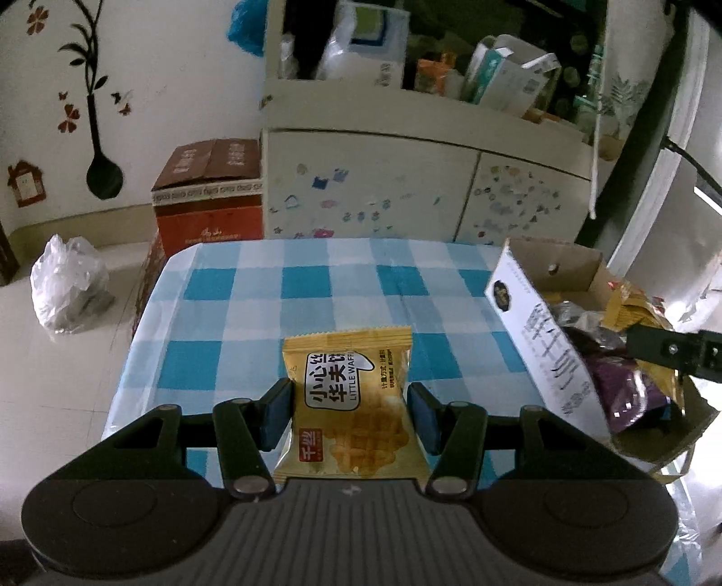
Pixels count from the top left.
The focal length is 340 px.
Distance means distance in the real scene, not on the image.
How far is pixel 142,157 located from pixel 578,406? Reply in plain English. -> 997 mm or so.
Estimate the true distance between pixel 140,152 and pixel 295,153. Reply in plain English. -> 640 mm or so.
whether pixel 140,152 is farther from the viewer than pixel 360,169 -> Yes
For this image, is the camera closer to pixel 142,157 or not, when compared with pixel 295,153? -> No
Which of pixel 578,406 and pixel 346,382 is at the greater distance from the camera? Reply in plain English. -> Pixel 578,406, I'd say.
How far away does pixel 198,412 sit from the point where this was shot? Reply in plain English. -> 240 mm, roughly.
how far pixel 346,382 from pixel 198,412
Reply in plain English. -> It comes to 163 mm.
